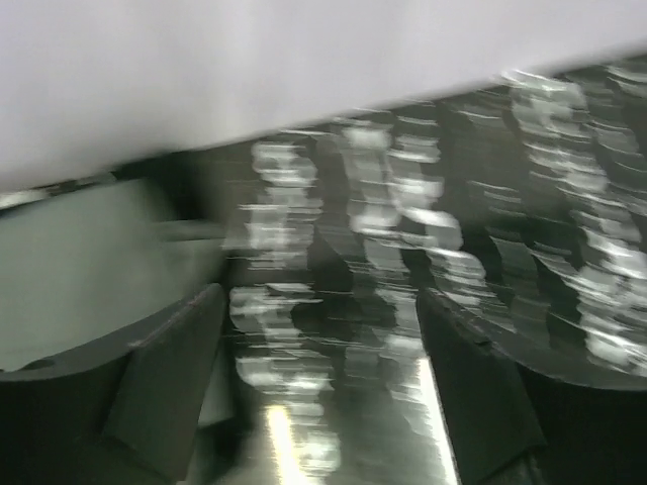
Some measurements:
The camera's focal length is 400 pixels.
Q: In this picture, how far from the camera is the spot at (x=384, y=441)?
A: About 295 millimetres.
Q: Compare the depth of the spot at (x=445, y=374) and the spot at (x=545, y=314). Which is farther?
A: The spot at (x=545, y=314) sits farther back.
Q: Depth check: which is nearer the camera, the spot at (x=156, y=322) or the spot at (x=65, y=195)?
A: The spot at (x=156, y=322) is nearer the lens.
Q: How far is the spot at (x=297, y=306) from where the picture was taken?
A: Approximately 314 millimetres.
